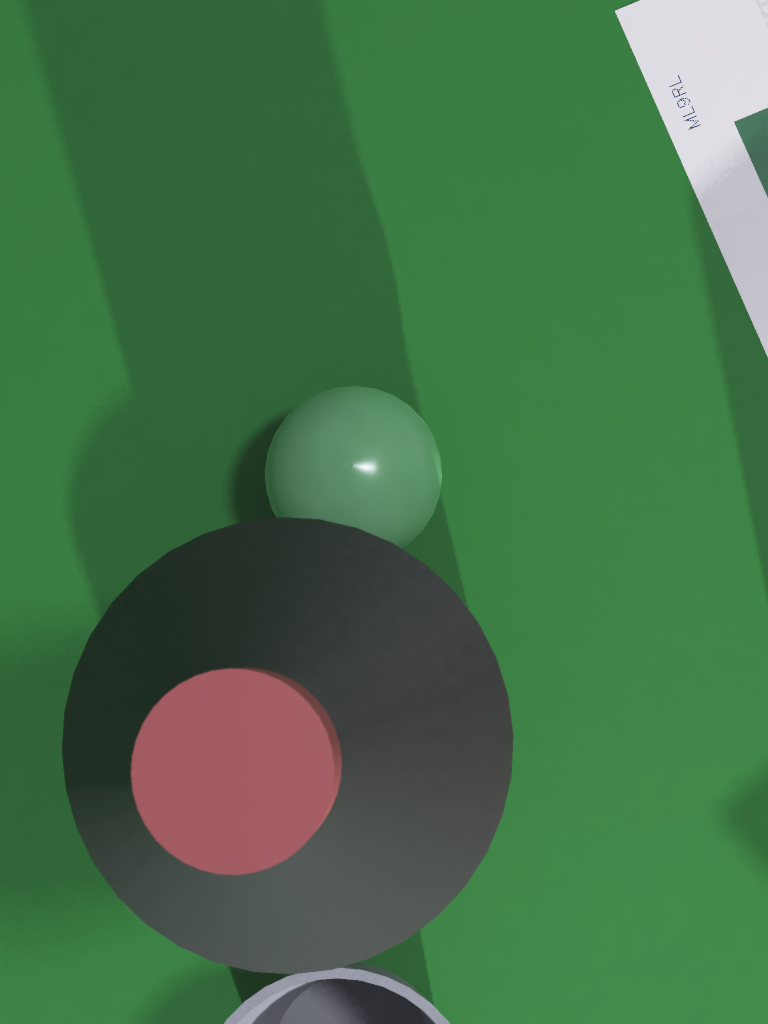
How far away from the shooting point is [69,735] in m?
0.318

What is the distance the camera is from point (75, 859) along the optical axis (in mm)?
551

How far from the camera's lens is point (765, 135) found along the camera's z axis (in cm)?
56.3

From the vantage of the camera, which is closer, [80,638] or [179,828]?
[179,828]

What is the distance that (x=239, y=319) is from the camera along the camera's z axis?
56.5cm

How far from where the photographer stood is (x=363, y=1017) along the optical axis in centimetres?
53.9

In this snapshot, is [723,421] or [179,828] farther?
[723,421]

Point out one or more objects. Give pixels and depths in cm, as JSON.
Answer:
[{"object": "bottle", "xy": [287, 745], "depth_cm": 24.2}]

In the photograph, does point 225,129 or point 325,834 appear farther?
point 225,129

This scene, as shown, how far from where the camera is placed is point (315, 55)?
0.572 m

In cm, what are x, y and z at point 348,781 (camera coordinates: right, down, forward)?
(-0.6, 4.3, 26.6)

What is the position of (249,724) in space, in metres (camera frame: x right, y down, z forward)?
(-0.020, 0.031, 0.243)

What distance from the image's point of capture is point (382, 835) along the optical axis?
28.2 cm

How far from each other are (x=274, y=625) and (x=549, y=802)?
0.286 m

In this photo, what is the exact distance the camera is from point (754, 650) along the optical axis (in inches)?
21.57

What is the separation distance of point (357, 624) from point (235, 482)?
275 millimetres

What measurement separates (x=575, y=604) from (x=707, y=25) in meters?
0.204

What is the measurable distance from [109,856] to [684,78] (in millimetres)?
367
